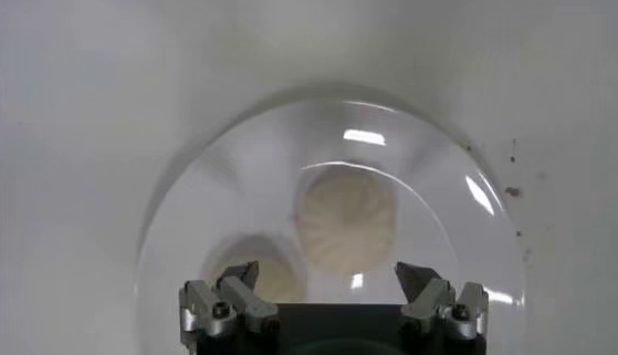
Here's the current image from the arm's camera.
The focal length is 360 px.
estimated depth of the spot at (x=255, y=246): 298 millimeters
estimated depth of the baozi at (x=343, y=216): 307 millimeters
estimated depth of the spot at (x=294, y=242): 302 millimeters
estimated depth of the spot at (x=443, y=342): 142 millimeters
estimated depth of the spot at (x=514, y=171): 328 millimeters
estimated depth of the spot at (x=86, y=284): 289 millimeters
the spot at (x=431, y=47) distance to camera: 325 millimeters
